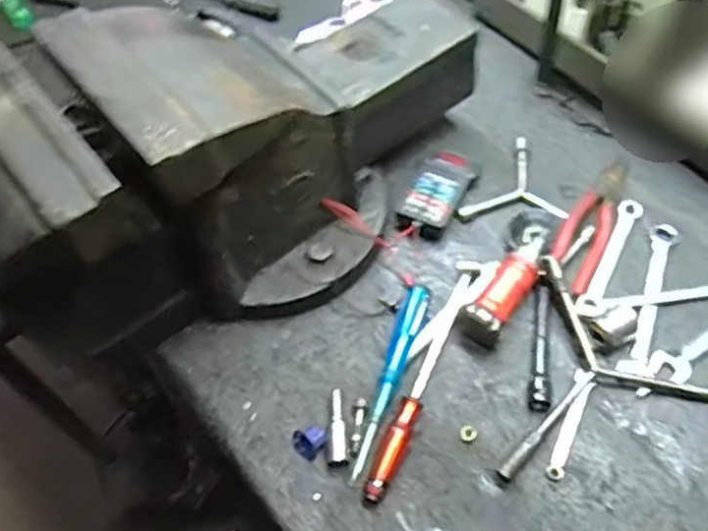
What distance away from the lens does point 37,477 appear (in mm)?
1549

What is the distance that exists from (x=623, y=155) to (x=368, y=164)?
11.82 inches

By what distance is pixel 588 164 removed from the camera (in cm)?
80.3

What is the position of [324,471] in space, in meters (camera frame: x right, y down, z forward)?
(-0.026, 0.185, 0.644)

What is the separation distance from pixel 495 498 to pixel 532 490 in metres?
0.034

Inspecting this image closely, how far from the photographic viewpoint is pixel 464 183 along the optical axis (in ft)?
2.546

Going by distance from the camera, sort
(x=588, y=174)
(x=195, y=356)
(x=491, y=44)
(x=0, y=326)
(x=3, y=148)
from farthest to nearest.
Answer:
(x=491, y=44) > (x=588, y=174) > (x=195, y=356) > (x=0, y=326) > (x=3, y=148)

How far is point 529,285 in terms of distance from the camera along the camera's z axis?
68.6 cm

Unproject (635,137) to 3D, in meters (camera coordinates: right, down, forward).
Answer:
(0.522, -0.238, 1.269)

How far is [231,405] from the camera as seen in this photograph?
2.232ft

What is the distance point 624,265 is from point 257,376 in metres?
0.395

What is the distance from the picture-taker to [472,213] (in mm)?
772

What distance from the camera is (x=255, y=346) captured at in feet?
2.308

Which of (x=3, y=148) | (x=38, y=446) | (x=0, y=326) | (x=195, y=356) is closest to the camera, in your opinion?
(x=3, y=148)

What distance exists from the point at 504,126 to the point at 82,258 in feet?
1.757

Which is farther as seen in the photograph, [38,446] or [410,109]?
[38,446]

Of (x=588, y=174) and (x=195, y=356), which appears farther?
(x=588, y=174)

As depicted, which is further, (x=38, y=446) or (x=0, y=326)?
(x=38, y=446)

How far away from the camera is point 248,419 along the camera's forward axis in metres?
0.672

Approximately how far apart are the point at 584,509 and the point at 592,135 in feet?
1.424

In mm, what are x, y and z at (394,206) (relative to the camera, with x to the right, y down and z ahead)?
(45, -65, 764)

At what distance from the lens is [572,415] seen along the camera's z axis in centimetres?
64.5

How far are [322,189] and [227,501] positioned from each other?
0.940m
